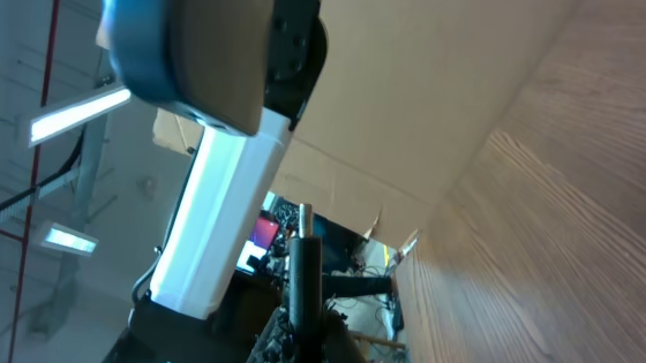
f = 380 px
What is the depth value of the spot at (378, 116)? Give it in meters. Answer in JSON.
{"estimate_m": 0.826}

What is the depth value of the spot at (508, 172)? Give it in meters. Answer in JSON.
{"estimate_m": 0.687}

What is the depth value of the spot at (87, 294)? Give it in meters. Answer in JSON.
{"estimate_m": 4.763}

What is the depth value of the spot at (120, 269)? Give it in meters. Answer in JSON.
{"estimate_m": 4.662}

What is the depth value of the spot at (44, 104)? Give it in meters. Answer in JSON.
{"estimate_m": 3.589}

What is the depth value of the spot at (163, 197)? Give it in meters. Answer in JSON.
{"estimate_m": 4.397}

